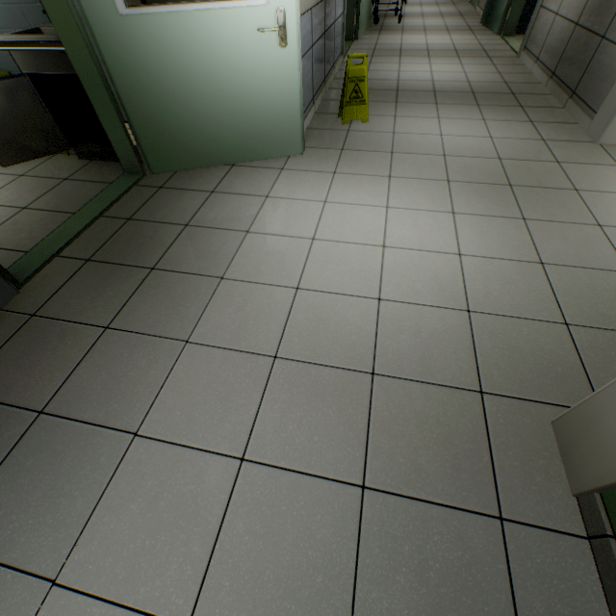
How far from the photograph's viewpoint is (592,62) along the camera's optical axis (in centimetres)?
334

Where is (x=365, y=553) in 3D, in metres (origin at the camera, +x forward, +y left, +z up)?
(1.07, -0.20, -0.86)

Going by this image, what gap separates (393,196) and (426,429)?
1.90m

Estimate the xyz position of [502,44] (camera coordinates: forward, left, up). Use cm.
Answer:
(593, -375, 507)

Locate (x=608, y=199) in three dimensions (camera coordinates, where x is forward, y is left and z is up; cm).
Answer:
(243, -237, 85)

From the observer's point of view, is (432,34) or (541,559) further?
(432,34)

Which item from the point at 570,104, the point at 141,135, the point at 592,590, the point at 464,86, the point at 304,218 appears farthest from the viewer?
the point at 464,86

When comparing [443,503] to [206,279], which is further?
[206,279]

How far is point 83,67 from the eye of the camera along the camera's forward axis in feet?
7.55

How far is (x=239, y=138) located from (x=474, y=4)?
11.2 metres

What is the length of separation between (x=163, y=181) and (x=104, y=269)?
119 cm

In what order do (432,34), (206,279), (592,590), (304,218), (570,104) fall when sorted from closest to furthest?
(592,590)
(206,279)
(304,218)
(570,104)
(432,34)

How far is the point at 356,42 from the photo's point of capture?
645 cm

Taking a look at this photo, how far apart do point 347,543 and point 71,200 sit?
3.23m

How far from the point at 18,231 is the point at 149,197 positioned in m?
0.99

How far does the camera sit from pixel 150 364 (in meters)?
1.59

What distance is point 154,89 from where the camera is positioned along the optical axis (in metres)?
2.41

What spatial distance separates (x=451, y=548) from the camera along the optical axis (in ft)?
3.53

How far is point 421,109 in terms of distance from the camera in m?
3.84

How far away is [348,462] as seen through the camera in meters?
1.26

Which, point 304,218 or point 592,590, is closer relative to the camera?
point 592,590

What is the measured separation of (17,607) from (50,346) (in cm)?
113

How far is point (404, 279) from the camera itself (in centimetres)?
193
